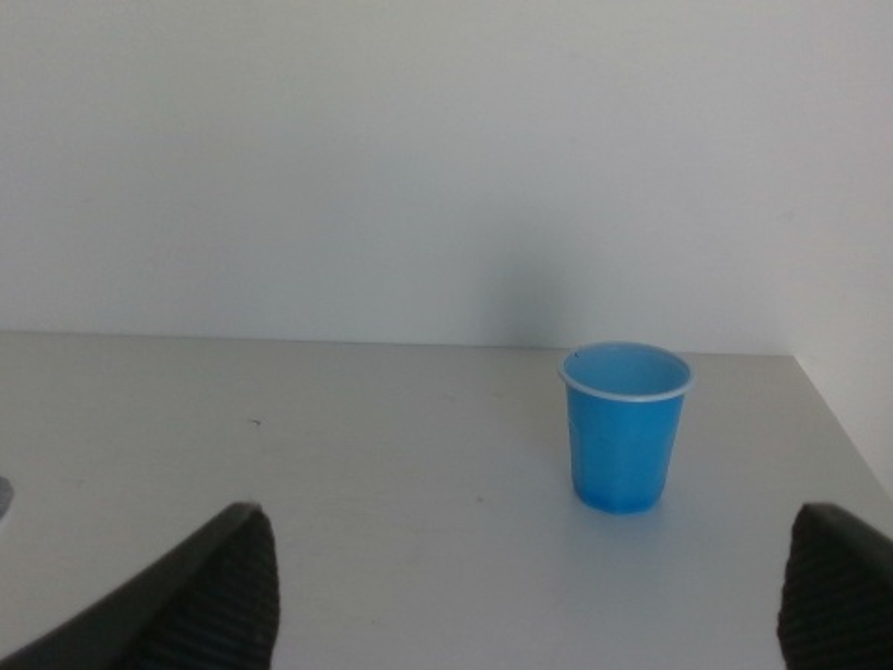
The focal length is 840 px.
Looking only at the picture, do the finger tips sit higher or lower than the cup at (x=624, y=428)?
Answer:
lower
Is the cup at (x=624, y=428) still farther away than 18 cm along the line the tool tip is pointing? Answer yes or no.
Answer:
yes
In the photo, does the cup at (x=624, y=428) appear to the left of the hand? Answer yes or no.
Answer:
no
